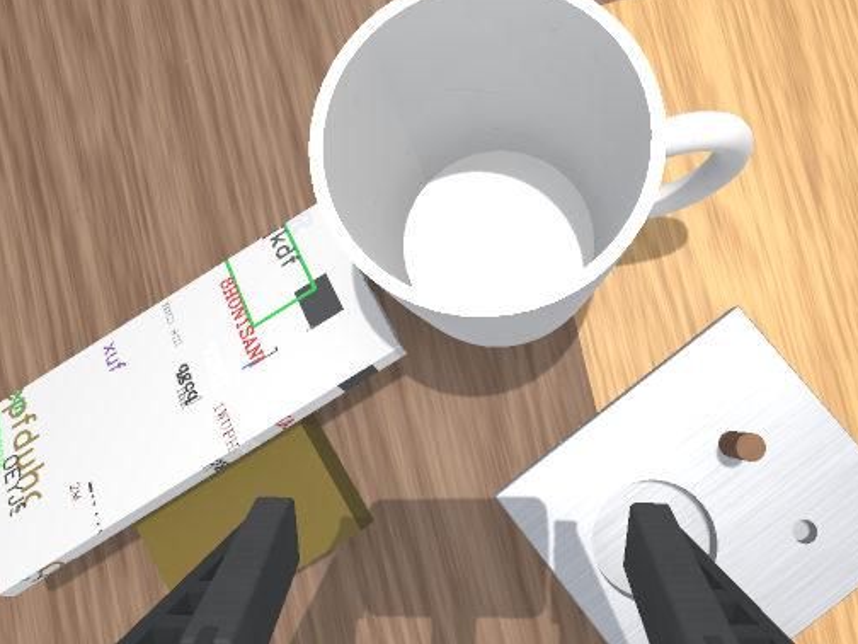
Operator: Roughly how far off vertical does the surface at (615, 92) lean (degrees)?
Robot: 1°
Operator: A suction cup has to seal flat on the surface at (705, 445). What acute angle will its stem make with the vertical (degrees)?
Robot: 0°
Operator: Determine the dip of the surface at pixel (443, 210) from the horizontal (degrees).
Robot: 0°
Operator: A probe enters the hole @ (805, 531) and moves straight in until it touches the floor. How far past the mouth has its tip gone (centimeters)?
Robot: 0.6 centimetres
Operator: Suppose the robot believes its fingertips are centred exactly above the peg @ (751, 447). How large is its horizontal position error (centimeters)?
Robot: 8.6 centimetres
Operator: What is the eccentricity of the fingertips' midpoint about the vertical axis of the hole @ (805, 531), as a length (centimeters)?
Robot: 11.0 centimetres
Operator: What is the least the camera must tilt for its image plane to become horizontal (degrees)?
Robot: 11°
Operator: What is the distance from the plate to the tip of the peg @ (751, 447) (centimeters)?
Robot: 1.9 centimetres
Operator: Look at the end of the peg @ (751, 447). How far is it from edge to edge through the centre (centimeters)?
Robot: 0.9 centimetres
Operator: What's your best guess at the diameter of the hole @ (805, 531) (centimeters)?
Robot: 0.8 centimetres
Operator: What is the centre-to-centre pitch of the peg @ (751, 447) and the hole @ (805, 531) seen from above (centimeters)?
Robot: 3.8 centimetres
